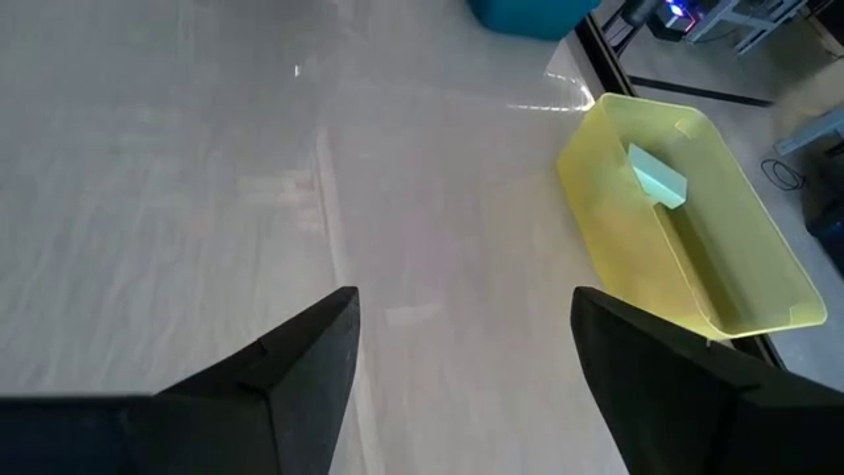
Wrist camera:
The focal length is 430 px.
how much left or right till im lined up with the yellow plastic bin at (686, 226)
(a) 22 centimetres to the left
(b) 22 centimetres to the right

b

What's the approach-axis offset to the yellow plastic bin from the fingertips?
(a) 26 centimetres
(b) 12 centimetres
(c) 53 centimetres
(d) 110 centimetres

a

